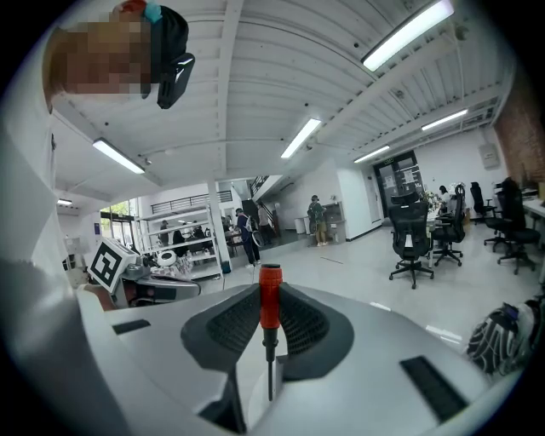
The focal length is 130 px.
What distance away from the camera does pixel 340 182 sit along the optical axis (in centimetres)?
356.6

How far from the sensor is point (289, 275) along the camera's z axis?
237.6 cm

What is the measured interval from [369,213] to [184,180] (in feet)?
19.32

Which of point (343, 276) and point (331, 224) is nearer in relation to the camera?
point (343, 276)

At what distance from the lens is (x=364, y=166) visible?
401.6 centimetres

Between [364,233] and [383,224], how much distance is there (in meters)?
1.24

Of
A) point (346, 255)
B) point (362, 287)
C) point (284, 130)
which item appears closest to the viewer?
point (362, 287)

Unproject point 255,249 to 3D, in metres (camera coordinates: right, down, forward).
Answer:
(-0.439, 0.762, 3.240)

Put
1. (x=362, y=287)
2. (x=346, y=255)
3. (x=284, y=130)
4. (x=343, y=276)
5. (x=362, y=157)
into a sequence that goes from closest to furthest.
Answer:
(x=362, y=287) < (x=343, y=276) < (x=284, y=130) < (x=346, y=255) < (x=362, y=157)

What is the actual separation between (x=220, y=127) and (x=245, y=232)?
88.21 inches

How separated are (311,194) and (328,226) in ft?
4.77

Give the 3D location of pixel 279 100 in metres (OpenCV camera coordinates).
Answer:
(0.113, -1.770, 1.497)

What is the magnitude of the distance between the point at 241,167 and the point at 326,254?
3.28 metres

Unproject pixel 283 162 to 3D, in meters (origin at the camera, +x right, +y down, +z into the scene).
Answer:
(0.354, -1.735, 3.630)

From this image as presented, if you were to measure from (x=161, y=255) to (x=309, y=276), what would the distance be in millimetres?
2527

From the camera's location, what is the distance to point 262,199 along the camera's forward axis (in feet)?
17.27

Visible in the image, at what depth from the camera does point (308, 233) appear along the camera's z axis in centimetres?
476.4

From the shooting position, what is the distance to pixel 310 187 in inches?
186.69

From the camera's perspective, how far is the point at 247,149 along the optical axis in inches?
104.31

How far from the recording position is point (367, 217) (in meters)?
3.84

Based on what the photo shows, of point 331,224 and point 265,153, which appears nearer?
point 265,153

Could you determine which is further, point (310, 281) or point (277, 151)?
point (277, 151)

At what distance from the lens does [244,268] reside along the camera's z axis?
317.7cm
